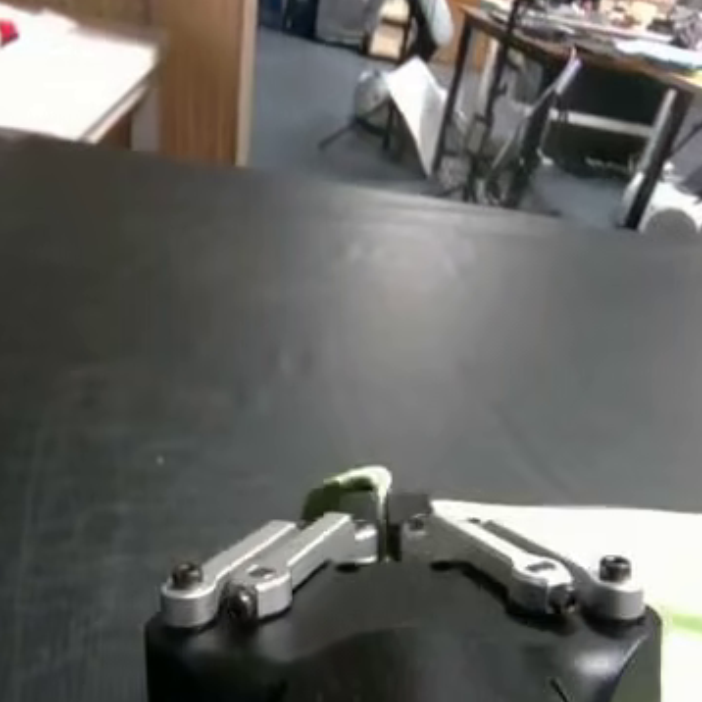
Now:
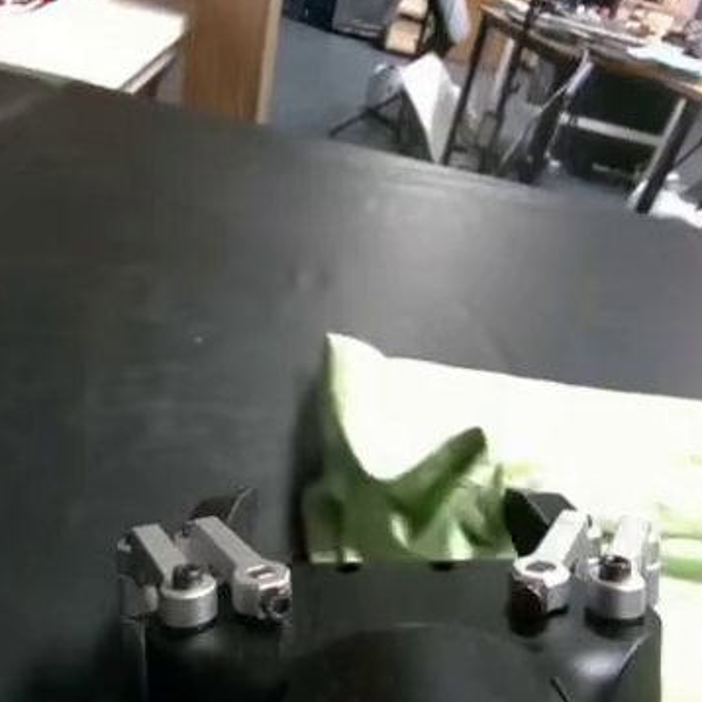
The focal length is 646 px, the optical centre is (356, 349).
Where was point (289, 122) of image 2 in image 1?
[272, 143]
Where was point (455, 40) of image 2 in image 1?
[439, 43]
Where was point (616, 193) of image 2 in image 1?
[611, 186]
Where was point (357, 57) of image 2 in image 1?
[342, 66]
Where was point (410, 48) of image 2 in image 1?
[395, 53]
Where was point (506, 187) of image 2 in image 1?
[499, 215]
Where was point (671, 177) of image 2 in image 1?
[666, 168]
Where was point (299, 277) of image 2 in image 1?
[278, 357]
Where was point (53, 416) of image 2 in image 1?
out of view
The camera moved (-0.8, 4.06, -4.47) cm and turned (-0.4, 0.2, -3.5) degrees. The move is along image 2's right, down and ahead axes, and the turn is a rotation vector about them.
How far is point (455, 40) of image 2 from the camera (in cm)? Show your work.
In image 1: (439, 43)
Lens distortion: small
Corrected for the turn = (439, 43) rotated by (0.4, -0.2, 3.5) degrees = (456, 43)
Shift in y = 43 − 40 = 3 px, too small to triangulate
Depth by eye ≈ 354.7 cm
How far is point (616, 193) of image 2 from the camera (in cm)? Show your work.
In image 1: (611, 186)
Lens distortion: small
Corrected for the turn = (611, 186) rotated by (0.4, -0.2, 3.5) degrees = (618, 197)
Shift in y = 197 − 193 = 4 px, too small to triangulate
Depth by eye ≈ 362.5 cm
